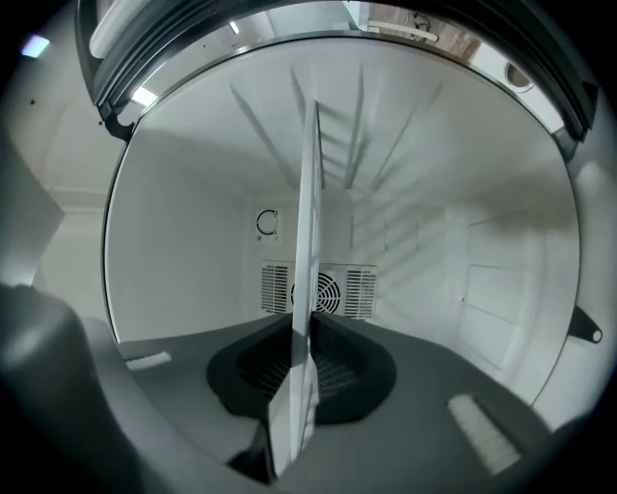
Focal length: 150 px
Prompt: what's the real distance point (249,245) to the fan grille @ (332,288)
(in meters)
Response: 0.165 metres

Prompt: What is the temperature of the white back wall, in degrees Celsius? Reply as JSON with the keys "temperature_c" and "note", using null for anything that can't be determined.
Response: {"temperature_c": null, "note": "The wall's temperature can't be told from the photo."}

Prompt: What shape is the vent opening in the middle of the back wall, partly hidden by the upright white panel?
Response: The vent opening is round.

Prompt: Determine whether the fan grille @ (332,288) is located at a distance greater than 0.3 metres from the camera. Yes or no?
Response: no

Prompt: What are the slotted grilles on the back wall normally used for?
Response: Letting air flow through

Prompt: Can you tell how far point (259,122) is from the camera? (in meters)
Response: 0.094 metres

